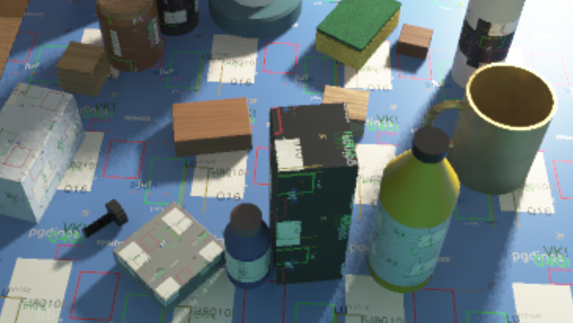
- In this picture, how far from the camera is the mug located at (489,143)?
- I'd estimate 81.5 cm.
- In this picture, how far from the camera is the point at (209,77)?
- I'd estimate 97.4 cm.
- In this picture, how far from the camera is the jar located at (129,24)?
- I'd estimate 90.7 cm.
